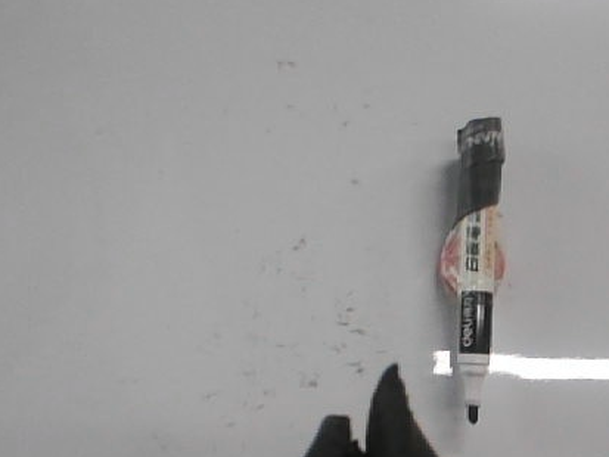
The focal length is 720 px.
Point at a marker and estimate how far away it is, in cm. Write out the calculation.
Pixel: (474, 260)
Edge pixels: (472, 121), (472, 422)
Size in pixels = 422 - 121 = 301 px
Physical size ≈ 13.4 cm
Depth = focal length · physical size / size in pixels = 720 · 13.4 / 301 = 32.1 cm
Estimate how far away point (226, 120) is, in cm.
35.5
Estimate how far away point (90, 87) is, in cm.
35.9
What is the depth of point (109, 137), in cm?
35.5
